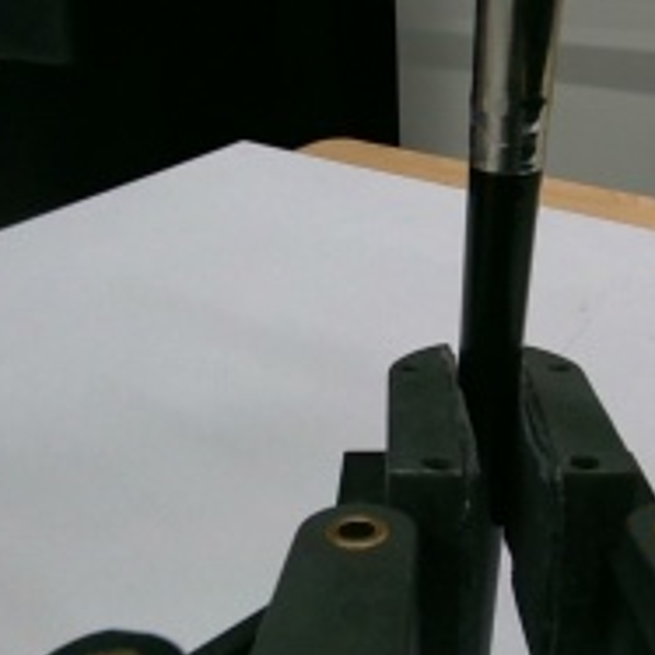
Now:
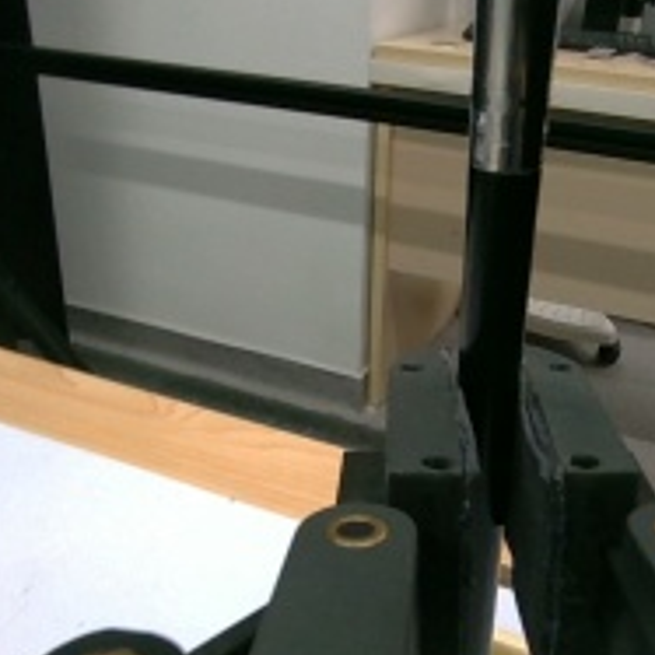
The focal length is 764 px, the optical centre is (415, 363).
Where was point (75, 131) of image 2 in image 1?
[413, 24]
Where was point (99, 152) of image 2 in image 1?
[435, 43]
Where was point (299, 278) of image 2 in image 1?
[632, 163]
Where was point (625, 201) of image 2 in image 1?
out of view
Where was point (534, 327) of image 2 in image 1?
out of view
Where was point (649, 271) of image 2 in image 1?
out of view
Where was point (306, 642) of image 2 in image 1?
on the gripper
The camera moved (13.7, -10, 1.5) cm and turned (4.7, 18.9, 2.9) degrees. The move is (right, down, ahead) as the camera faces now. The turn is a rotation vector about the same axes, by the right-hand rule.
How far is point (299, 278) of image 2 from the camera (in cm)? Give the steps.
Match in image 1: (632, 163)
Lens distortion: small
With the camera's turn undone = (632, 163) rotated by (-4.7, -18.9, -2.9) degrees = (365, 231)
Parallax in x = 365 - 299 = 66 px
Pixels from centre = 365 - 415 = -50 px
Depth = (focal length * move right - pixels from centre * move ahead) / parallax = (764 * 13.7 - (-50) * 1.5) / 66 = (10466.8 - (-75)) / 66 = 10541.8 / 66 = 159.7 cm
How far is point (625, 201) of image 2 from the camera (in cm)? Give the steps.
Match in image 1: out of view, so can't triangulate
Depth ~ 127.4 cm
